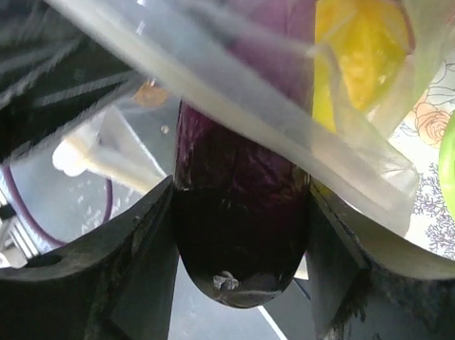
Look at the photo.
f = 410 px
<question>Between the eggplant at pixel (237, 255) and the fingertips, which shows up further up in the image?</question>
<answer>the fingertips</answer>
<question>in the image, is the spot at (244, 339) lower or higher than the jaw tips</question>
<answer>lower</answer>
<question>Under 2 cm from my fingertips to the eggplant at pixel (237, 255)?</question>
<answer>nope</answer>
